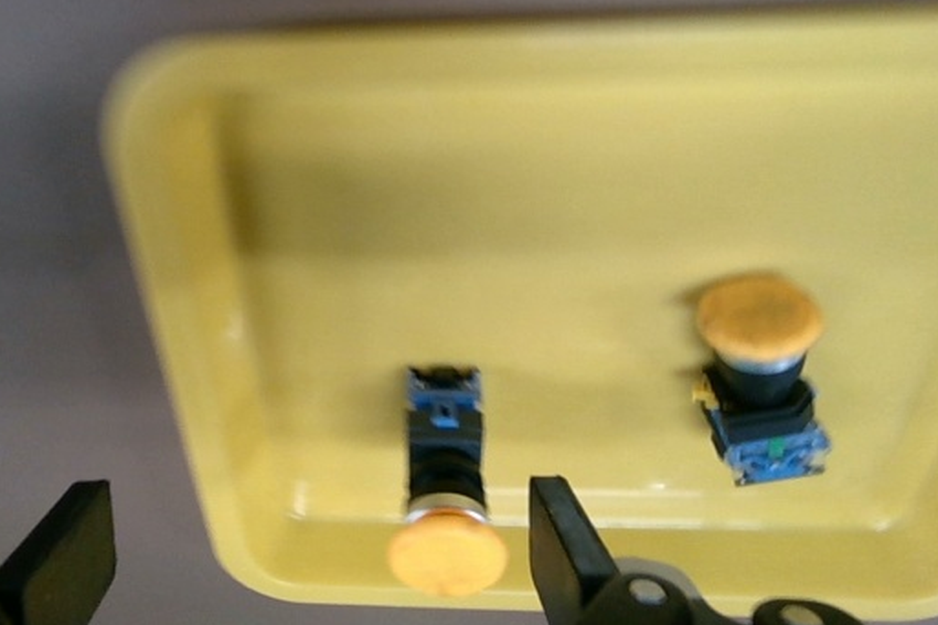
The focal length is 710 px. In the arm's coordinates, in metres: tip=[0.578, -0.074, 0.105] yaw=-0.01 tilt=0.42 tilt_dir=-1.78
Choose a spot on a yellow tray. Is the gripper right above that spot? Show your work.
Yellow tray: pixel (509, 211)
Spot straight below the gripper: (361, 248)
Error right in the picture ≈ 0.052 m
Error up in the picture ≈ 0.018 m
Picture right, in the arm's axes = (cos(yaw), sin(yaw)) = (cos(-0.01), sin(-0.01)) = (1.000, -0.010)
Picture up, in the arm's axes = (-sin(yaw), cos(yaw)) = (0.010, 1.000)
Move = error right · picture right + error up · picture up = 0.052 · (1.000, -0.010) + 0.018 · (0.010, 1.000) = (0.052, 0.017) m
Target = tip + move = (0.578, -0.074) + (0.052, 0.017) = (0.630, -0.057) m
Distance to move = √(0.052² + 0.017²) = 0.055 m
Lined up (within 0.02 m)? 0.055 ≥ 0.02, so no
